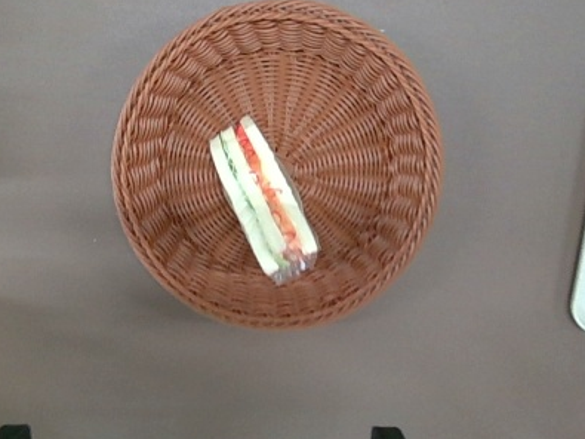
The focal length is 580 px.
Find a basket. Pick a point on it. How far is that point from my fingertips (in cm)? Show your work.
Where the fingertips would meet: at (205, 435), depth: about 16.3 cm
Basket: at (338, 101), depth: about 53.2 cm
Forward = object depth - fingertip depth = 53.2 - 16.3 = 36.9 cm
Right of the fingertips: about 9.6 cm
Down from the fingertips: about -19.1 cm
Straight-line distance = sqrt(forward^2 + right^2 + down^2) = sqrt(36.9^2 + 9.6^2 + (-19.1)^2) = 42.6 cm
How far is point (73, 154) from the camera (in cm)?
56.2
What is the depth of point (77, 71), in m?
0.542
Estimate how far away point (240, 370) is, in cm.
62.5
